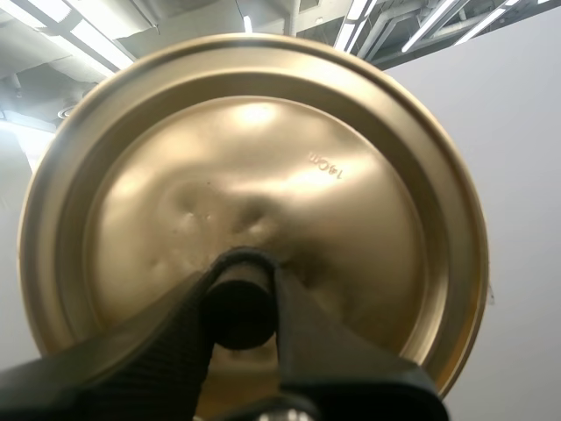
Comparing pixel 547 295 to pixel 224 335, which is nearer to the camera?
pixel 224 335

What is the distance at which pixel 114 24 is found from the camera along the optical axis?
201.2cm

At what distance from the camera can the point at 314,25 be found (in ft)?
9.226

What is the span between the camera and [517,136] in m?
0.404

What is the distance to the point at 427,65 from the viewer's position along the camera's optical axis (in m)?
0.395

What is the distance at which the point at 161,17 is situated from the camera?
212.9cm

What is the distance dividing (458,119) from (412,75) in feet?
0.245

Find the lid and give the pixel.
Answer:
(264, 132)

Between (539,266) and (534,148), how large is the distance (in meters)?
0.145

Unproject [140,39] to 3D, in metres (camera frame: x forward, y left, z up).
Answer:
(2.325, 1.004, 1.173)

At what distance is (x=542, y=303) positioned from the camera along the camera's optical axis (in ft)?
1.384

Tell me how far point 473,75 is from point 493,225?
180 mm

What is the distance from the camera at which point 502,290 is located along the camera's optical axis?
16.47 inches

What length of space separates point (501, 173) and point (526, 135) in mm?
53

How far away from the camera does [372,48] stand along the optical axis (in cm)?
304.1

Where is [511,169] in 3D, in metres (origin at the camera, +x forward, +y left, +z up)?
(0.408, -0.272, 0.048)

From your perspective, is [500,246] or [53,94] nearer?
[500,246]
